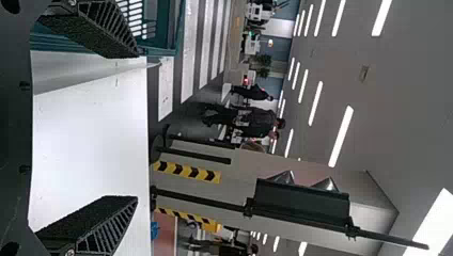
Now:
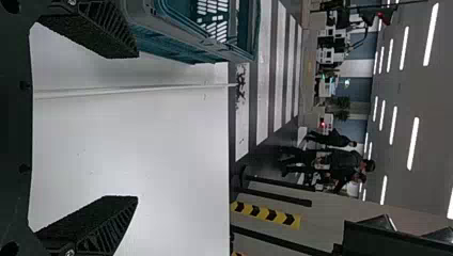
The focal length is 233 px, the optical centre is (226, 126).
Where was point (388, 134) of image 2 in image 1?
[298, 94]
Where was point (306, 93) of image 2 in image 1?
[232, 49]
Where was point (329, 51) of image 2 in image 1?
[258, 8]
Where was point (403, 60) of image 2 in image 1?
[318, 27]
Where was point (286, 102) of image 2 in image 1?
[213, 58]
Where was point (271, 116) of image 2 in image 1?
[197, 73]
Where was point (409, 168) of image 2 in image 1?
[310, 124]
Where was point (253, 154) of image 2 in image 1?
[177, 112]
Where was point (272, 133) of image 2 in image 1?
[198, 91]
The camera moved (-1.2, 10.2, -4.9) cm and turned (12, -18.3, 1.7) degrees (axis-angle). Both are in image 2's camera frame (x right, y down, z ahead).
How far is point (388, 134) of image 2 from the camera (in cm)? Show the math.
Same point in image 1: (298, 94)
Lens distortion: small
Without the rotation = (298, 94) rotated by (-12, 18.3, -1.7) degrees = (391, 139)
Parallax in y = 139 − 134 = 5 px, too small to triangulate
Depth by eye ≈ 785.1 cm
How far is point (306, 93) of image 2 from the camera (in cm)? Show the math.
Same point in image 1: (232, 49)
Lens distortion: small
Without the rotation = (232, 49) rotated by (-12, 18.3, -1.7) degrees = (306, 97)
Parallax in y = 97 − 93 = 4 px, too small to triangulate
Depth by eye ≈ 680.2 cm
